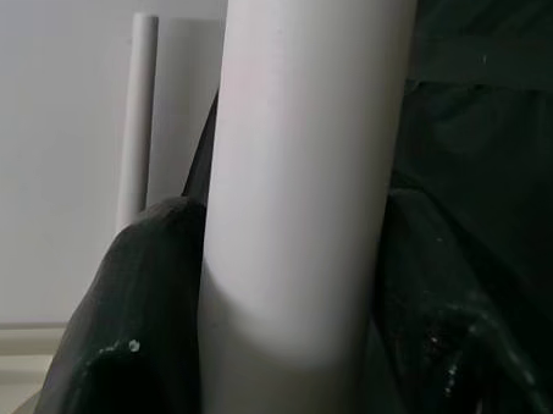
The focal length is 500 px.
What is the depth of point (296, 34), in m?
0.068
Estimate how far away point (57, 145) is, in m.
0.561
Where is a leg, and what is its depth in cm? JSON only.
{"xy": [314, 123], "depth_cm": 6.8}
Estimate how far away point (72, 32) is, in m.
0.525
